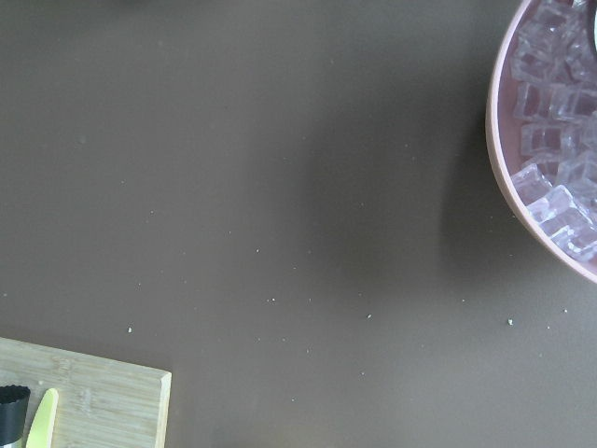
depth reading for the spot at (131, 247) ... 13.8 inches
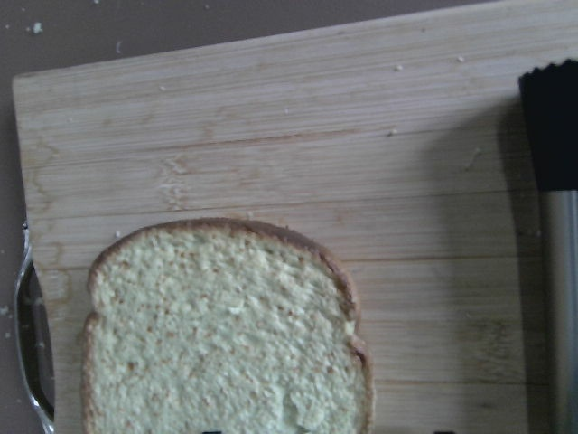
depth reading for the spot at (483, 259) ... 5.7 inches
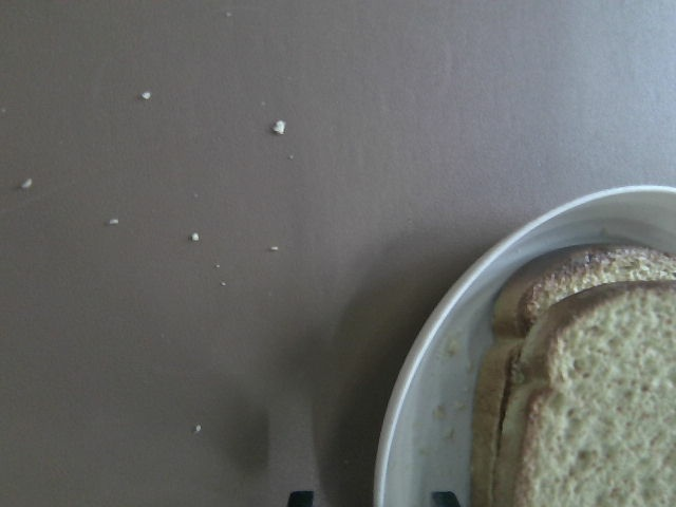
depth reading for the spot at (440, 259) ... 7.1 inches
